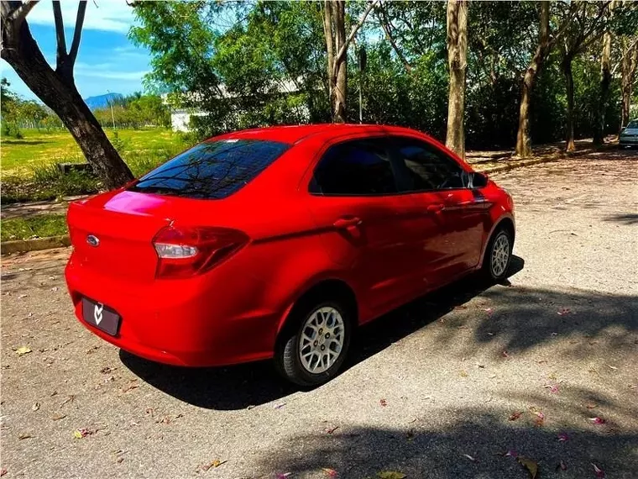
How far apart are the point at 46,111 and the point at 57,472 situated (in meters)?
39.3

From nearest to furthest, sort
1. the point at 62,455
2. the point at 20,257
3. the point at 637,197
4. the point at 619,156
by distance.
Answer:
the point at 62,455, the point at 20,257, the point at 637,197, the point at 619,156

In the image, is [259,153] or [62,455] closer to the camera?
[62,455]

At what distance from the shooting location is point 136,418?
310 cm

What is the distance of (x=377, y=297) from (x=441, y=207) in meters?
1.05

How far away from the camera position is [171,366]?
3766 mm

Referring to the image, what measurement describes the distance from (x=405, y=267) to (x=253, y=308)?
58.4 inches

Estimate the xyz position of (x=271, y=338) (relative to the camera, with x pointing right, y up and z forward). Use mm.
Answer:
(-281, -585, 3053)

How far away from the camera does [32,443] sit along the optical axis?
2895mm

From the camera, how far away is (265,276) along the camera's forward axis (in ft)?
9.63

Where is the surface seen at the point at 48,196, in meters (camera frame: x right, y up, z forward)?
(-5.90, 0.94, 11.22)

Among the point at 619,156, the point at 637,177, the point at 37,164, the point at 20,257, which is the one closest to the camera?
the point at 20,257

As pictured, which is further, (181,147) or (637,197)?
(181,147)

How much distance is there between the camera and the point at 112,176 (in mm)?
7926

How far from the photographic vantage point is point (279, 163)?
332 centimetres

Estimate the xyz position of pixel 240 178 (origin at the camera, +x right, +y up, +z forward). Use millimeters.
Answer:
(-496, 385, 3252)

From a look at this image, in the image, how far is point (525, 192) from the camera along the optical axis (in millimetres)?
11680

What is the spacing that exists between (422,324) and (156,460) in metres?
2.48

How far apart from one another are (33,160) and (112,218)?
19894 millimetres

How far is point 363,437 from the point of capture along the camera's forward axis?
2855 millimetres

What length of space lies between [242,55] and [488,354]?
601 inches

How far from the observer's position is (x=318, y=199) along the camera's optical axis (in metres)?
3.32

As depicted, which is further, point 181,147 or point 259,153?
point 181,147
